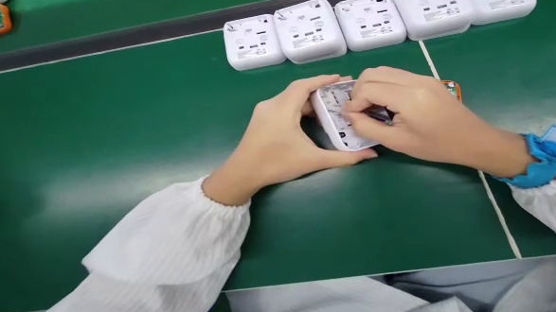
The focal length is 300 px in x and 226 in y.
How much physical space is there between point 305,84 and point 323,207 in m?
0.15

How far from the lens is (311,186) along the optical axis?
0.986 feet

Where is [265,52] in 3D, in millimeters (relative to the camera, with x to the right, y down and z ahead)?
(-14, -143, 295)

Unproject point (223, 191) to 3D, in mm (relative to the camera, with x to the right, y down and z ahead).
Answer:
(-41, 34, 262)

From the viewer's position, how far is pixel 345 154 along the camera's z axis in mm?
252

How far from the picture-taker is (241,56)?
0.30 m

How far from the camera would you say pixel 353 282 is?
0.39m

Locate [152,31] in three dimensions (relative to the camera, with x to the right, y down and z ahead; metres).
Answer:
(-0.158, -0.203, 0.353)

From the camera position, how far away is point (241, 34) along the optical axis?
305 mm

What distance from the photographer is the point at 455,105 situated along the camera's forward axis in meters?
0.20

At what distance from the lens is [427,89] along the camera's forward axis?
0.625ft

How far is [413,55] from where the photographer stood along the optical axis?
0.28 m

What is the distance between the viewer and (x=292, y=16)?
277 millimetres
